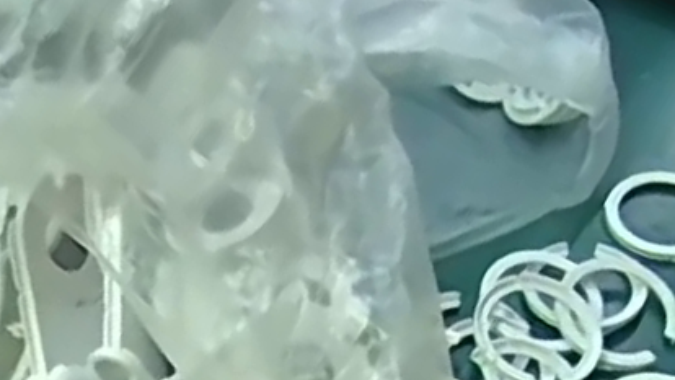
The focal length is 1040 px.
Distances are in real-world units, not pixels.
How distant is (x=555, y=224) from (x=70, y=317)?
0.213m

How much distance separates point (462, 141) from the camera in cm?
51.9

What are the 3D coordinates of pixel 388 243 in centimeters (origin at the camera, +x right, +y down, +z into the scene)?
(2.0, 2.1, 40.2)

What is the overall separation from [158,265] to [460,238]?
0.150m

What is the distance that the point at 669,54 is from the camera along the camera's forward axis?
0.566 meters

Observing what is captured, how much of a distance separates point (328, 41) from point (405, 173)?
0.063m

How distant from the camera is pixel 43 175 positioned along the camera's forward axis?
40.0 cm

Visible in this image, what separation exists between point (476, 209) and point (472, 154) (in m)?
0.039

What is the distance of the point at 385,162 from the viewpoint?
0.428 metres

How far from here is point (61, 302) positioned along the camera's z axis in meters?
0.402

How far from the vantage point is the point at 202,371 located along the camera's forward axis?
36.7 centimetres

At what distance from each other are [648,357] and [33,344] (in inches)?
9.33

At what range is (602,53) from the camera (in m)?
0.492

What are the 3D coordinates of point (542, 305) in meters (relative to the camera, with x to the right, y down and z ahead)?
(0.086, 0.049, 0.433)

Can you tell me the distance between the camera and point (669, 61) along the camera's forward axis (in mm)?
561

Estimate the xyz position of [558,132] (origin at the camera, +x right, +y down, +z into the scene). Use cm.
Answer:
(10.9, -2.8, 51.2)

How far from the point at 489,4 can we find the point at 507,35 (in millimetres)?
63

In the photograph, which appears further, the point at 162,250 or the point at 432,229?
the point at 432,229

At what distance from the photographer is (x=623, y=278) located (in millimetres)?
446
